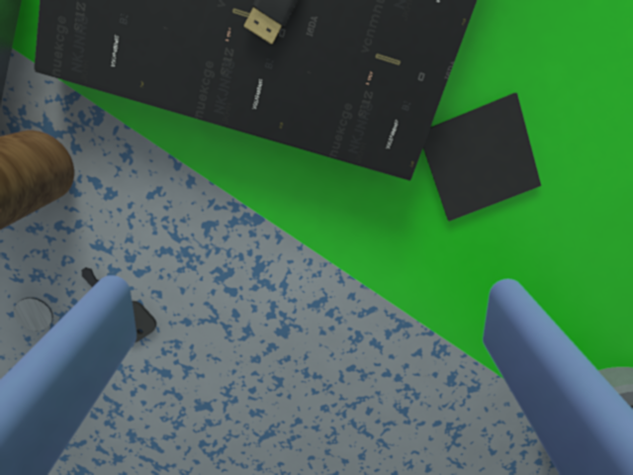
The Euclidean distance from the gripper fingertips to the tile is 0.179 m.
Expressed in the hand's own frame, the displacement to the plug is 0.019 m left, 0.075 m up and 0.127 m forward.
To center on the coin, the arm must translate left.
